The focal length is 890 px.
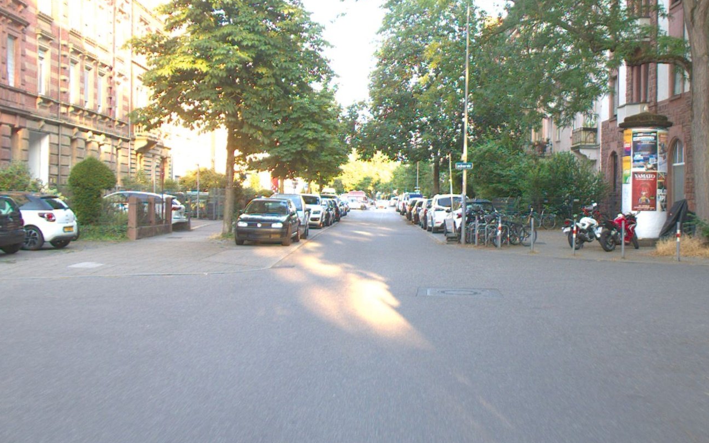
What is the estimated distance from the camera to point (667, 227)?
89.2ft

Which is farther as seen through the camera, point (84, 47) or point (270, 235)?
point (84, 47)

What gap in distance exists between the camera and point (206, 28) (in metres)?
30.2

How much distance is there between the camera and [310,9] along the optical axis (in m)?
30.1

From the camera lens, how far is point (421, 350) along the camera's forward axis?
8644mm

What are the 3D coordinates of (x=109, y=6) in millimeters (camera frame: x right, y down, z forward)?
(-13299, -11147, 48905)

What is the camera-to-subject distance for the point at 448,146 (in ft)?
181

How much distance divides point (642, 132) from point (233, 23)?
1506cm

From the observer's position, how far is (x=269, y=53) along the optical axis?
29797 mm

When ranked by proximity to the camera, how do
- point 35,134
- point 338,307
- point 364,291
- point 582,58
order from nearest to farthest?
point 338,307 → point 364,291 → point 582,58 → point 35,134

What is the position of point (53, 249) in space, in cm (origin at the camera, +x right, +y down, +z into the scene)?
(-791, 68, 2386)

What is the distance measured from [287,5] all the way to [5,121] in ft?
44.2

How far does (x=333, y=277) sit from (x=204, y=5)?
16.2m

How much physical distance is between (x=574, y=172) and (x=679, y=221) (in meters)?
16.2

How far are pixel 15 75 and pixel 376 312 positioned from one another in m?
30.5

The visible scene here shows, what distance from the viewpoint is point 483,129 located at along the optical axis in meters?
55.8

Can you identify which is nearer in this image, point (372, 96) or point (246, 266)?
point (246, 266)

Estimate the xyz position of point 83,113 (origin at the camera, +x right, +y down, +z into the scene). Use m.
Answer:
(-13.46, -5.15, 45.07)

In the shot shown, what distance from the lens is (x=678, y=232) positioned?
23305 millimetres

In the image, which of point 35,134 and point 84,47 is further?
point 84,47

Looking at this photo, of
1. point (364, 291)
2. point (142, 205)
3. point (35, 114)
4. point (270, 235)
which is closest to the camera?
point (364, 291)

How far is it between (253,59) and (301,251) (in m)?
6.94

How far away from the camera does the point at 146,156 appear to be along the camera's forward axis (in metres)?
57.4
